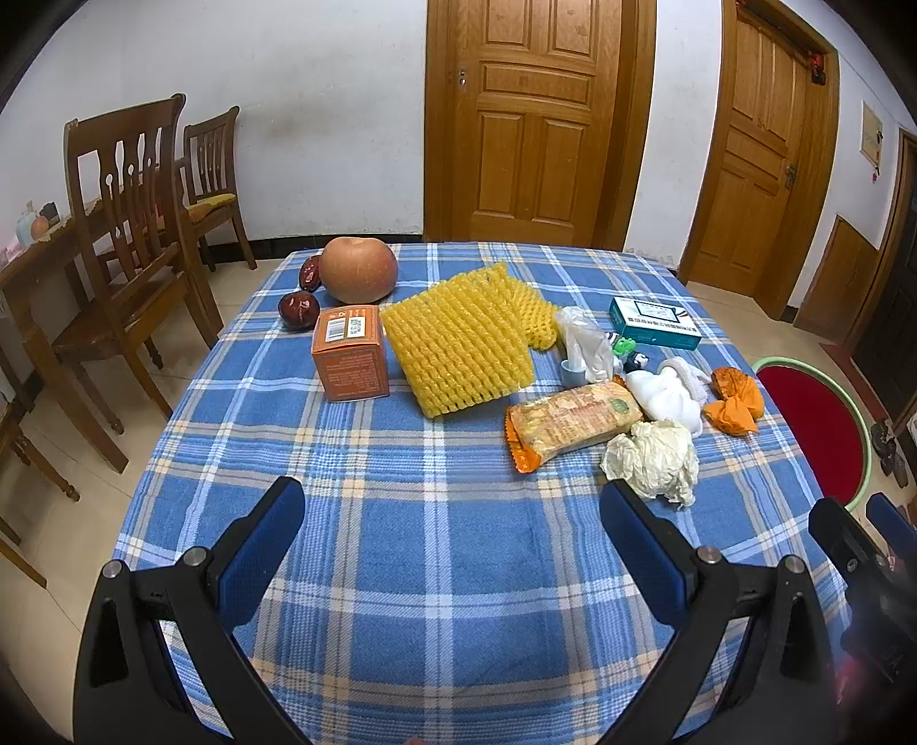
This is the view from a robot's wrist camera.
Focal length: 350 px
In terms of the image's left and right, which way does the orange box at <349, 360> go to reach the teal box at <654, 323>?
Right
In terms of the image's left and right, which way does the apple at <359, 269> go to reach the crumpled cream paper at <654, 458>?
Right
Seen from the wrist camera, is moving the orange box at <349, 360> toward the orange snack wrapper at <573, 421> a move to the right or to the left?
Right
Which way sideways should the white cloth wad at <667, 390> move so that it sits halfway across the photo horizontally?
Left
Seen from the camera, does the teal box at <654, 323> appear closer or farther than the crumpled cream paper at <654, 458>?
Farther
So to get the crumpled cream paper at <654, 458> to the apple at <359, 269>, are we moving it closer to the camera or farther from the camera?
Farther
